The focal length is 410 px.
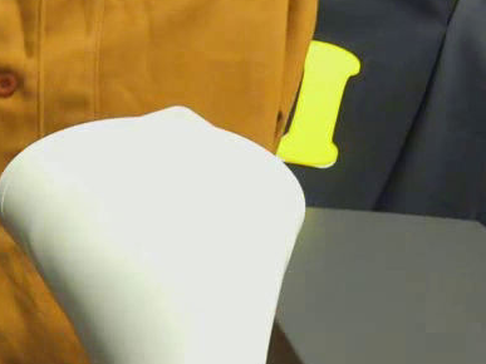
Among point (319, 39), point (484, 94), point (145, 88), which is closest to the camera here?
point (145, 88)

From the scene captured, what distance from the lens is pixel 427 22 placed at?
2.956 ft

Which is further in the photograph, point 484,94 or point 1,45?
point 484,94

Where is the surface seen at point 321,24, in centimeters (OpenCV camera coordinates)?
(15.7, -36.4, 75.1)

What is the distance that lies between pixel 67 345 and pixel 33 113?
0.532ft

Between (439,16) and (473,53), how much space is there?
0.174 meters

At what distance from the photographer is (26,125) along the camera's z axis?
179mm

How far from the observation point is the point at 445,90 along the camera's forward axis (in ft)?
3.413

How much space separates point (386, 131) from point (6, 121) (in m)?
0.941

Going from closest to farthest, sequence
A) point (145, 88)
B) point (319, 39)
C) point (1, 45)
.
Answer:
point (1, 45), point (145, 88), point (319, 39)

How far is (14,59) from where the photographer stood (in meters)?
0.166

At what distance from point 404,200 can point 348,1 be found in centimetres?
66.2

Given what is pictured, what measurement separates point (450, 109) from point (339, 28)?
48.2 centimetres

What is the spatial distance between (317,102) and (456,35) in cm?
56.2

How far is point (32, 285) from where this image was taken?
200 mm

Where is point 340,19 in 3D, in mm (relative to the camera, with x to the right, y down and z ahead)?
(204, -393, 771)

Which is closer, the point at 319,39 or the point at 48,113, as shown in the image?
the point at 48,113

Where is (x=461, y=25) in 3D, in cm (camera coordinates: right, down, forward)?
(61.8, -55.2, 97.2)

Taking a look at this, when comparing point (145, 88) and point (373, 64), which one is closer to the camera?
point (145, 88)

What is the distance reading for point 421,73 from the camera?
96.6 cm

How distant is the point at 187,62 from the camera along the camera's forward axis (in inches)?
8.56

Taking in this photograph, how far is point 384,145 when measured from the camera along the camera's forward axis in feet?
3.303

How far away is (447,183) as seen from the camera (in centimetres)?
106.3
